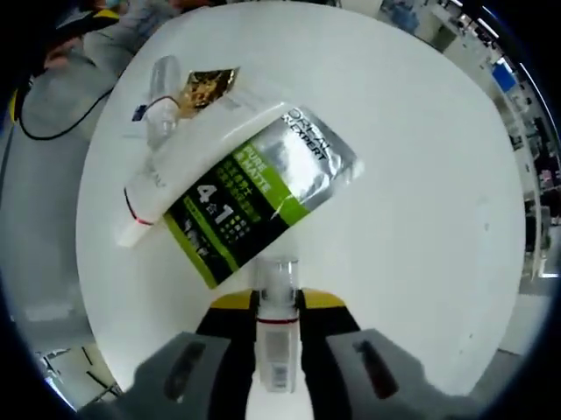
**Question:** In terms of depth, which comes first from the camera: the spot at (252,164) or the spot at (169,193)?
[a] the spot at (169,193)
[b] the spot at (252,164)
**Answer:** [a] the spot at (169,193)

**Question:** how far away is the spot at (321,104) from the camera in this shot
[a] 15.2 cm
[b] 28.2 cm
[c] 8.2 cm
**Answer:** [a] 15.2 cm

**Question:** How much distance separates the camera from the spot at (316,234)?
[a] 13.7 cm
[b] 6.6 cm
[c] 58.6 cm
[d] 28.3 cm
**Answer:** [a] 13.7 cm

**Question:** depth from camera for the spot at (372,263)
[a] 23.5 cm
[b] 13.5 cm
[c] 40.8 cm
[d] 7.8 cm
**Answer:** [b] 13.5 cm

